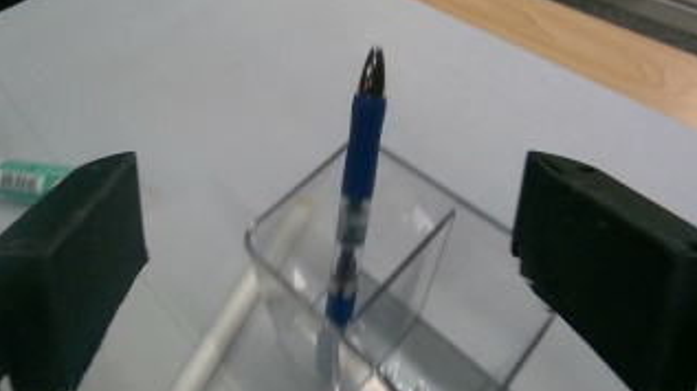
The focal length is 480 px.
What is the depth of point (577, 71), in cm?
35.6
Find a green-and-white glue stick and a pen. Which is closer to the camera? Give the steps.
Green-and-white glue stick: pixel (12, 179), depth: about 28.2 cm
Pen: pixel (368, 108), depth: about 16.0 cm
Comparison: 16.0 < 28.2
Closer: pen
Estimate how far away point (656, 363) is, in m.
0.068
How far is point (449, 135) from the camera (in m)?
0.305
